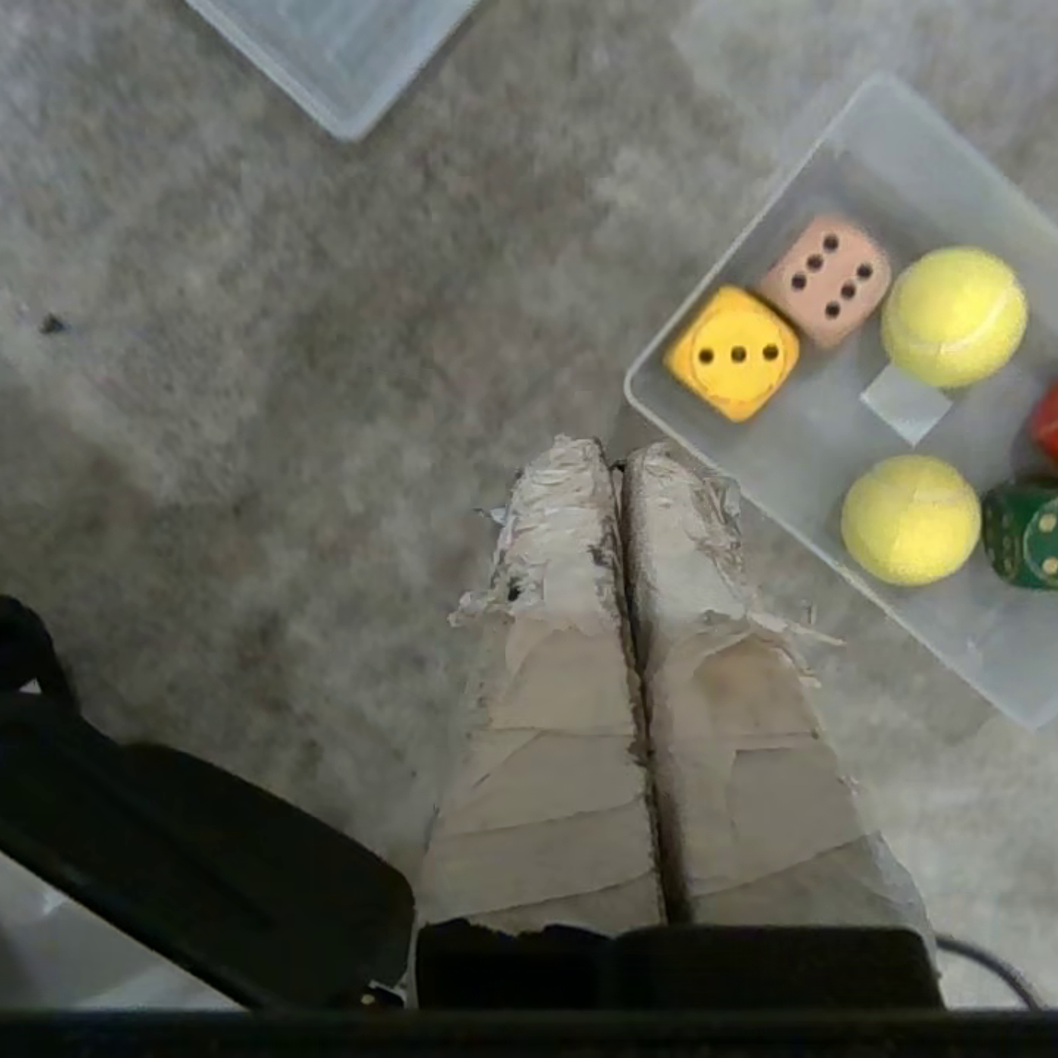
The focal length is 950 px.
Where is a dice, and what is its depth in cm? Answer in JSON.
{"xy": [1048, 516], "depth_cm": 44.8}
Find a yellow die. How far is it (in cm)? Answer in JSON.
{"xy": [735, 350], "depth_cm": 44.5}
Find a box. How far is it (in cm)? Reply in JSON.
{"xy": [891, 171], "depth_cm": 41.9}
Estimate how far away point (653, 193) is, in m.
0.479
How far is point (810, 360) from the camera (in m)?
0.485
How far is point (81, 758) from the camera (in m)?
0.348
